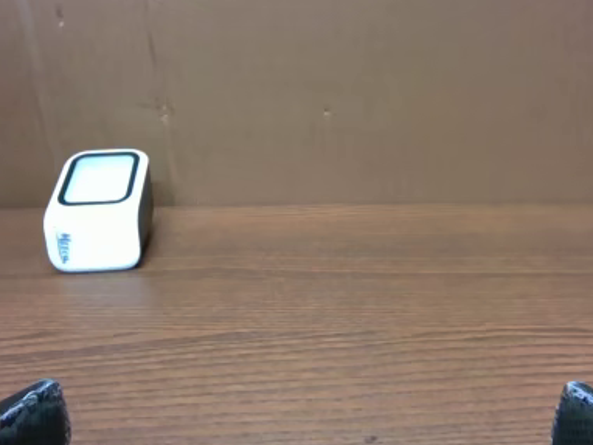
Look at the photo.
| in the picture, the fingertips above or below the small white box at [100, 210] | below |
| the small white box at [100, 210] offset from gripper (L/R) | 20.3 centimetres to the left |
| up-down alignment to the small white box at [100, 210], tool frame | 11.7 centimetres down |
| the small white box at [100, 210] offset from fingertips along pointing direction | 37.3 centimetres |
